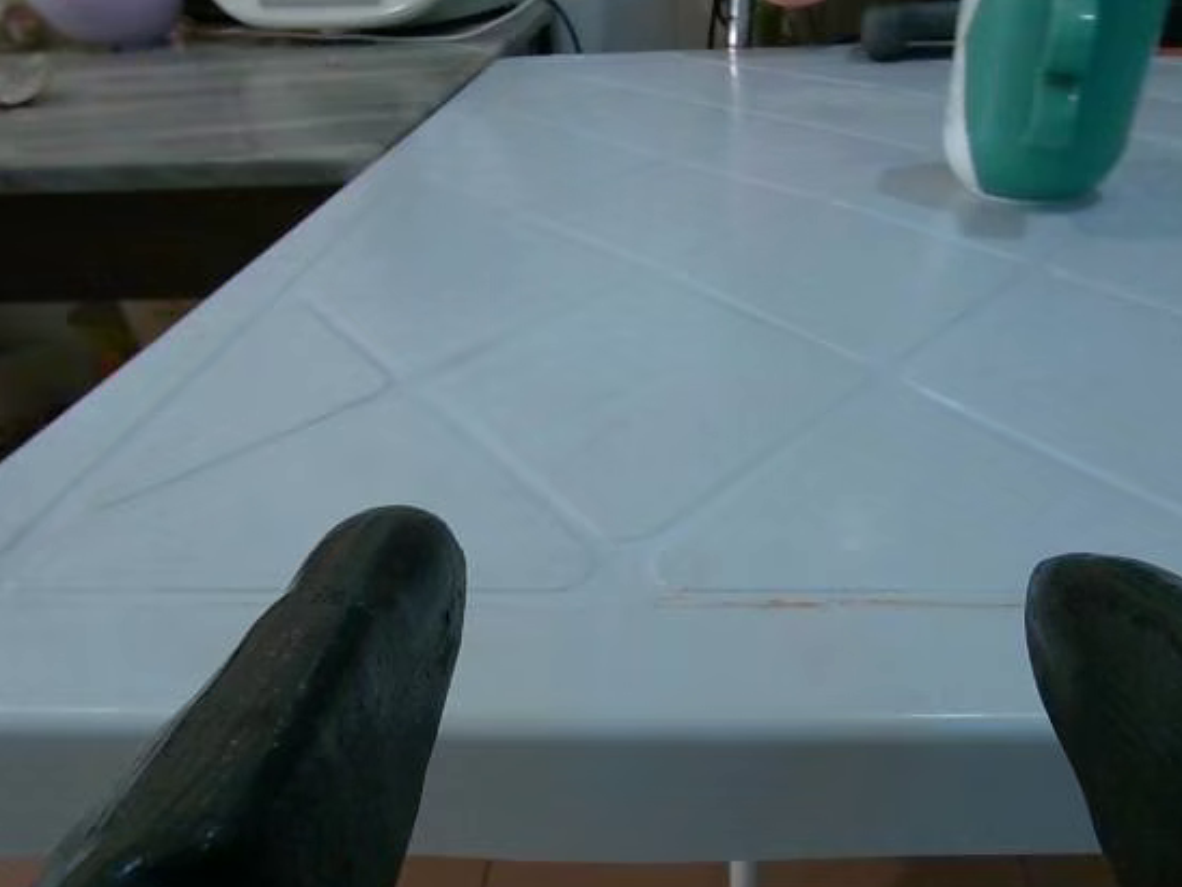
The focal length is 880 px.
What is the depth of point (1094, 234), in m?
0.357
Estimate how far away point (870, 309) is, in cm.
30.6
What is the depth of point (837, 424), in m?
0.245
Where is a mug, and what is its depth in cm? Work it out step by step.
Location: (1049, 72)
Endpoints: (950, 99), (1137, 99)
Size in the image = 1137 − 950 = 187 px
Actual size ≈ 7.4 cm
Distance from the camera = focal length × actual size / size in the image = 880 × 7.4 / 187 = 34.8 cm
